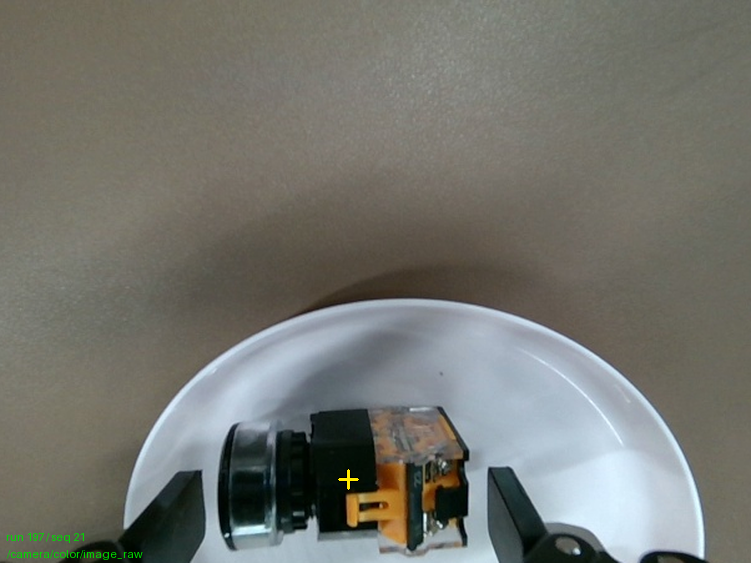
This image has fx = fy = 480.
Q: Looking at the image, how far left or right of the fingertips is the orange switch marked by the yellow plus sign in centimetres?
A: Compared with the fingertips, the orange switch marked by the yellow plus sign sits off to the side by 0.3 cm to the right.
